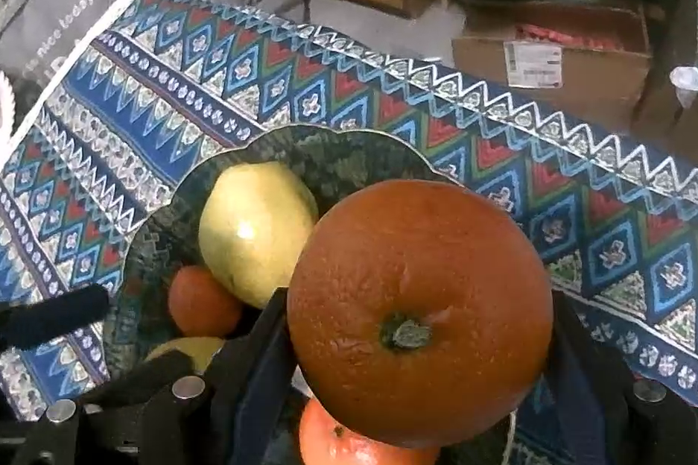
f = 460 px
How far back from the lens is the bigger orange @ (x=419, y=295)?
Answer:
8cm
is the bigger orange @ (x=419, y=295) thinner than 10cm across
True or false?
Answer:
true
